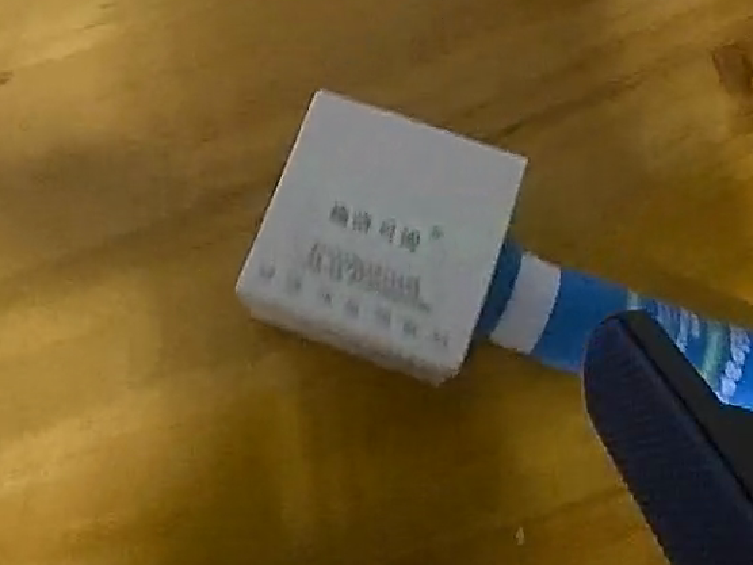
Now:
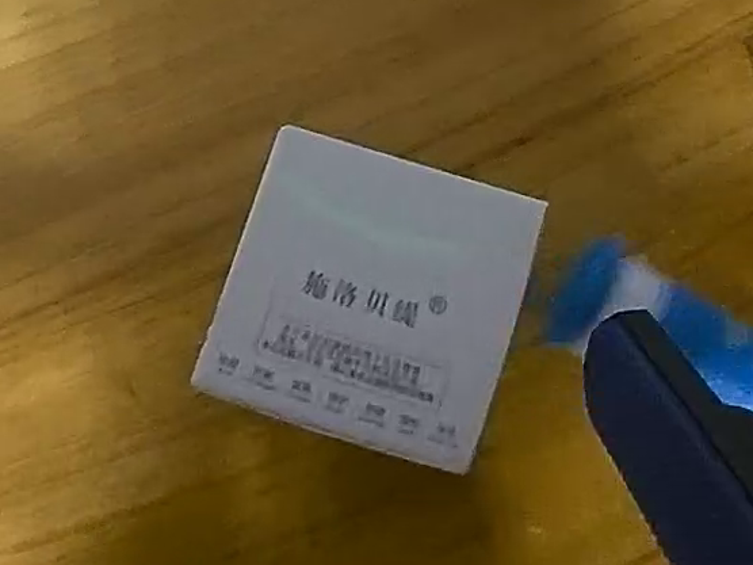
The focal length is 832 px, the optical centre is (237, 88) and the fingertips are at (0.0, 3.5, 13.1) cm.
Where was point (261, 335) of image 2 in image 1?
[293, 251]
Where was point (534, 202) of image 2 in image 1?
[518, 158]
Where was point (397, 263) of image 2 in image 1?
[405, 200]
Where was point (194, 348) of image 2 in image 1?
[234, 274]
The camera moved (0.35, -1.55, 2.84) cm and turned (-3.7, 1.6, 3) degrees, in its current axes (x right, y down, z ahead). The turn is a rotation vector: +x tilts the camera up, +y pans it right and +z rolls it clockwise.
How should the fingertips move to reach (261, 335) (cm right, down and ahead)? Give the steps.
Match in image 1: (293, 251)
Lens distortion: small
Corrected for the turn = (293, 251) rotated by (3.7, -1.6, -3) degrees = (276, 193)
Disparity in y = 193 - 335 = -142 px
Pixels from centre = 193 - 88 = 105 px
Depth = (focal length * move down - pixels from centre * move ahead) / disparity = (832 * (-1.55) - 105 * 2.84) / (-142) = (-1289.6 - 298.2) / (-142) = -1587.8 / (-142) = 11.2 cm
Right of the camera = (x - centre x) * depth / focal length = (261 - 237) * 11.2 / 832 = 0.3 cm
Down from the camera = (y - centre y) * depth / focal length = (335 - 88) * 11.2 / 832 = 3.3 cm
Offset = (right, down, depth) - fingertips = (0.3, 3.3, 11.2) - (0.0, 3.5, 13.1) = (0.3, -0.2, -1.9) cm
Between the fingers? yes
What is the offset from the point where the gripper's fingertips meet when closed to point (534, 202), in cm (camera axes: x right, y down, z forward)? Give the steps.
Match in image 1: (518, 158)
Lens distortion: large, but it has little effect on this depth
Corrected for the turn = (518, 158) rotated by (3.7, -1.6, -3) degrees = (493, 90)
Disparity in y = 90 - 202 = -112 px
Pixels from centre = 90 - 88 = 2 px
Depth = (focal length * move down - pixels from centre * move ahead) / disparity = (832 * (-1.55) - 2 * 2.84) / (-112) = (-1289.6 - 5.68) / (-112) = -1295.28 / (-112) = 11.6 cm
Right of the camera ≈ 4.4 cm
Down from the camera ≈ 1.7 cm
Offset = (right, down, depth) - fingertips = (4.4, 1.7, 11.6) - (0.0, 3.5, 13.1) = (4.4, -1.8, -1.5) cm
Between the fingers? no
